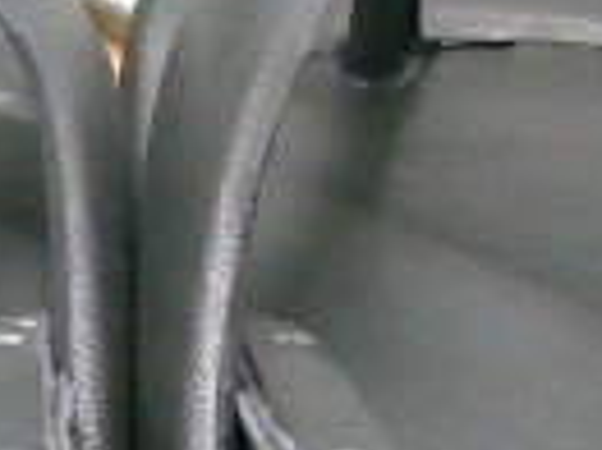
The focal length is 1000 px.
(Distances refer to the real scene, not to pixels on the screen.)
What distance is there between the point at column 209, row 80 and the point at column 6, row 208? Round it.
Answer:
roughly 3 inches
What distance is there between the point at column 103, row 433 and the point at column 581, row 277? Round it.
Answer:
roughly 5 inches
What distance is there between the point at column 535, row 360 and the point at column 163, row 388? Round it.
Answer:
roughly 4 inches
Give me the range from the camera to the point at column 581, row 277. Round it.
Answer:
roughly 8 inches
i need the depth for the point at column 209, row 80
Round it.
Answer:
roughly 4 inches
